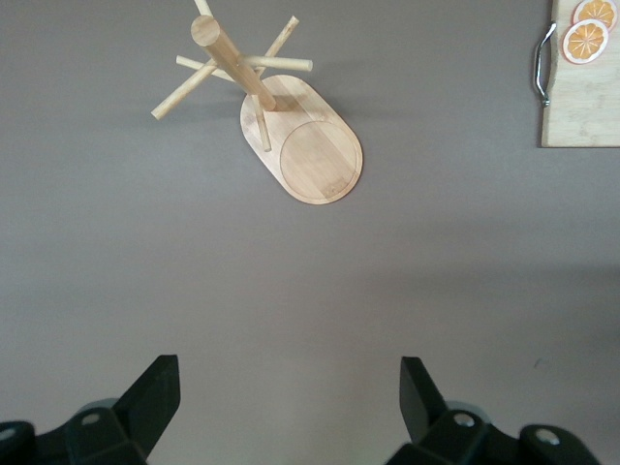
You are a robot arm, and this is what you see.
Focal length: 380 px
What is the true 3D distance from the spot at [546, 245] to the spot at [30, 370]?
Approximately 92.5 centimeters.
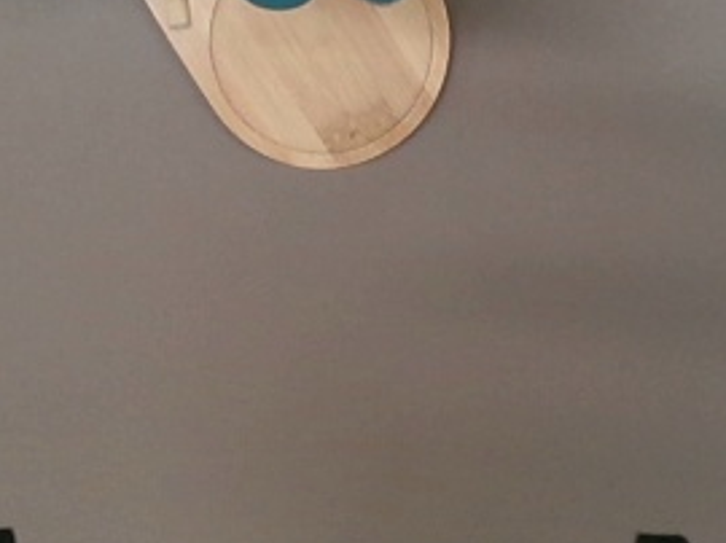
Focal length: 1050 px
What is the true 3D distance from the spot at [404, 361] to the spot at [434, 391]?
Approximately 2.6 centimeters.
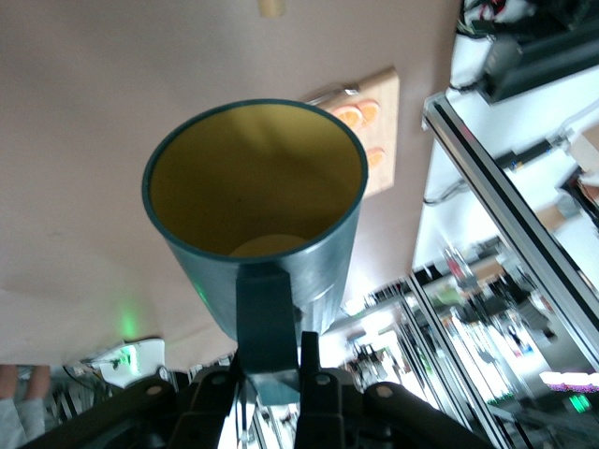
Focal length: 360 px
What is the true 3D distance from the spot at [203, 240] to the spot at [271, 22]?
Approximately 33.2 centimeters.
